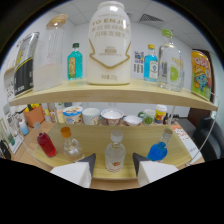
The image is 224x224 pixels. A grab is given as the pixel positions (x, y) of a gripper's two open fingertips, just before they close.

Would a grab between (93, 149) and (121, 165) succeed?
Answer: No

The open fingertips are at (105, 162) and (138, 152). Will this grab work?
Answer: No

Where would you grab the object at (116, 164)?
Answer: [[101, 152], [131, 143]]

